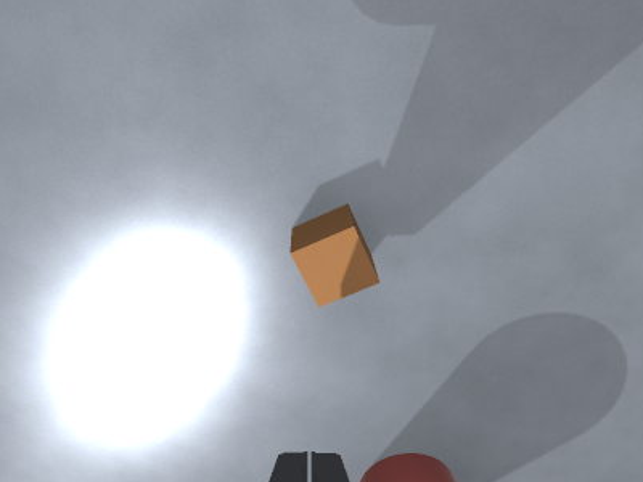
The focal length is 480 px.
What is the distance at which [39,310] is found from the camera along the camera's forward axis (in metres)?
0.192

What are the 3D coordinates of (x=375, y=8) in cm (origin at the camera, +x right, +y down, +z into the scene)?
(1.7, -7.4, 15.3)

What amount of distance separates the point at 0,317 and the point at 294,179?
134 mm

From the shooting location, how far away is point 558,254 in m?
0.189

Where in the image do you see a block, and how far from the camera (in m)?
[333, 256], 0.161 m

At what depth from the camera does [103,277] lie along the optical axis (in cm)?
18.7

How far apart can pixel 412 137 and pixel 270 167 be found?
0.051 meters

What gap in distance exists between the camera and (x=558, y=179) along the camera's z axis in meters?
0.177

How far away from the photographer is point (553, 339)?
20.5 cm

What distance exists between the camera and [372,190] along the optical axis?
177mm

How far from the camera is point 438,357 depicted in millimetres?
207

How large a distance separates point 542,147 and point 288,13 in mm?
99

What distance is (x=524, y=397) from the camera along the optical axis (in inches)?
8.54

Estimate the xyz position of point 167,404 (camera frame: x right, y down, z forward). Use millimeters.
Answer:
(-69, 73, 213)

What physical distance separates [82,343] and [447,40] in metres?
0.183
